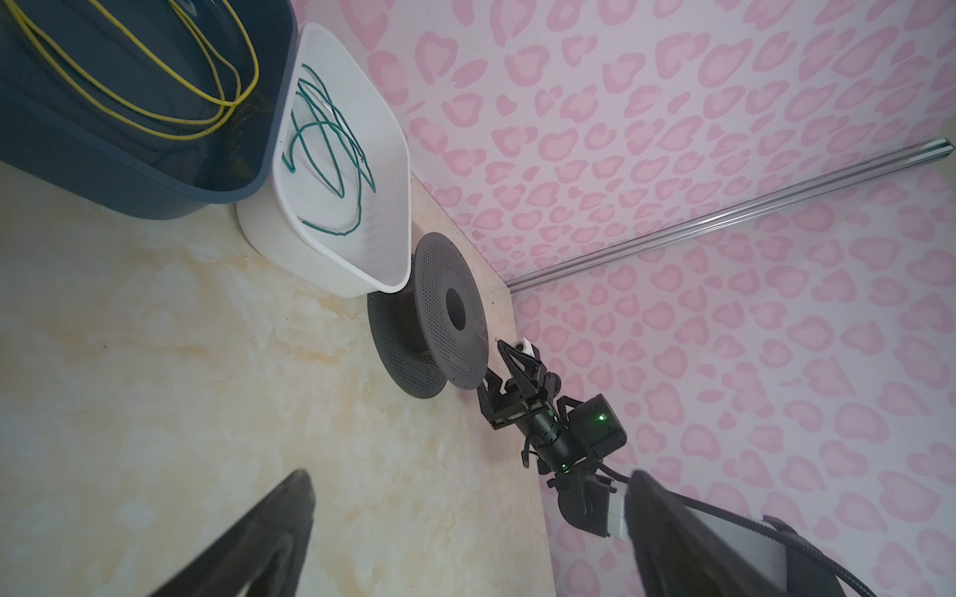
Where along the depth axis is the dark blue bin at pixel x=151, y=177, counting from the camera?
Answer:
0.163 m
To aim straight at the white bin at pixel x=274, y=208, how far up or down in the gripper frame should the gripper travel?
Answer:
0.035 m up
Is the dark grey perforated spool at pixel x=446, y=287 found on the right side of the jaws from the camera's view?
Answer:
no
how much to move the arm left or right and up or down so it lines up with the dark blue bin at pixel x=151, y=177
Answer:
0.151 m to the left and 0.064 m up
Going 0.3 m along the direction the fingers point: short of the white bin at pixel x=274, y=208 still?
Answer:
no
lateral delta fingertips to the white bin at pixel x=274, y=208
Answer:
0.132 m to the left
What's the z-distance of the dark grey perforated spool at pixel x=446, y=287 from the camera?
Answer:
0.434 m
